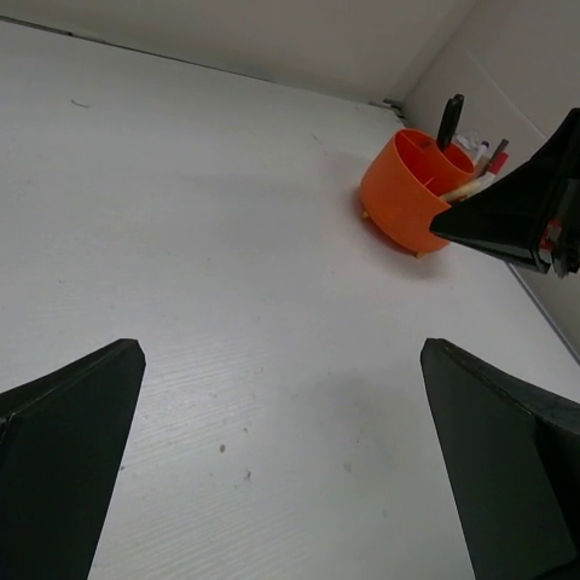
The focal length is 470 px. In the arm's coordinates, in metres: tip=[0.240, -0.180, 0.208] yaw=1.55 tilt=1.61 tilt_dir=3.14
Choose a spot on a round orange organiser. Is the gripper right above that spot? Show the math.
Round orange organiser: at (405, 181)
Where the gripper would land: (130, 520)
Gap right in the image ~ 0.207 m
Gap up in the image ~ 0.371 m
Image right, in the arm's axes = (cos(yaw), sin(yaw)) = (cos(1.55), sin(1.55)) = (0.021, 1.000)
Image up, in the arm's axes = (-sin(yaw), cos(yaw)) = (-1.000, 0.021)
Move = gap right * image right + gap up * image up = 0.207 * (0.021, 1.000) + 0.371 * (-1.000, 0.021) = (-0.367, 0.215) m
Goal = tip + move = (0.240, -0.180) + (-0.367, 0.215) = (-0.127, 0.035) m
Distance to move = sqrt((-0.367)**2 + 0.215**2) = 0.425 m
Lined up (within 0.02 m)? 0.425 >= 0.02, so no
